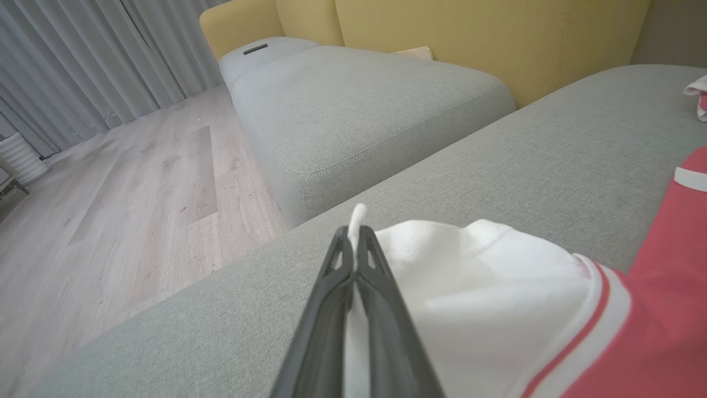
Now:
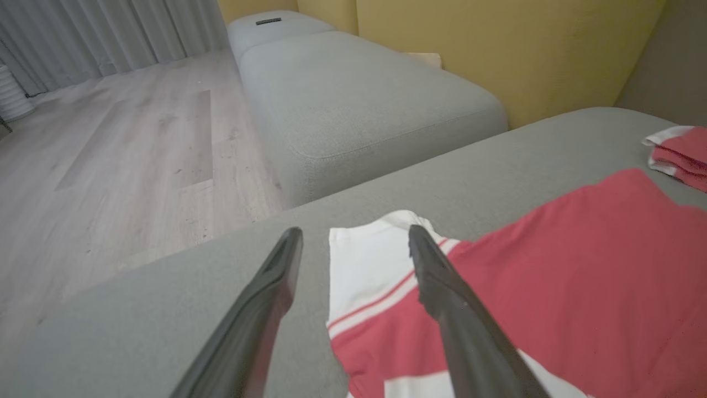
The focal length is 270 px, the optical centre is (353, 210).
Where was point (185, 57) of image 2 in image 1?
[185, 98]
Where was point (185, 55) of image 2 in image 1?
[184, 97]
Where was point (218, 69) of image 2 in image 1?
[216, 104]
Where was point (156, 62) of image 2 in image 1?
[157, 107]
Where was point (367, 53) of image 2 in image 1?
[353, 59]
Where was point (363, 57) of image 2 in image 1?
[349, 64]
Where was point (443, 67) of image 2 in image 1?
[434, 58]
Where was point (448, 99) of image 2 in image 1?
[445, 88]
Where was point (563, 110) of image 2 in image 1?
[575, 79]
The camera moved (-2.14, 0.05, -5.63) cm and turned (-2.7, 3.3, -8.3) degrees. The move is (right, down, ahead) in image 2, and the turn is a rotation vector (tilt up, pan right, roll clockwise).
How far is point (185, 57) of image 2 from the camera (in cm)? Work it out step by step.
Match in image 1: (185, 98)
Lens distortion: small
Without the rotation = (185, 98) rotated by (2.7, -3.3, 8.3) degrees = (179, 52)
Disparity in x = 179 - 185 = -6 px, too small to triangulate
Depth by eye ≈ 290.8 cm
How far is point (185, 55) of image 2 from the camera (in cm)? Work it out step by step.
Match in image 1: (184, 97)
Lens distortion: small
Without the rotation = (184, 97) rotated by (2.7, -3.3, 8.3) degrees = (178, 51)
Disparity in x = 178 - 185 = -7 px, too small to triangulate
Depth by eye ≈ 291.3 cm
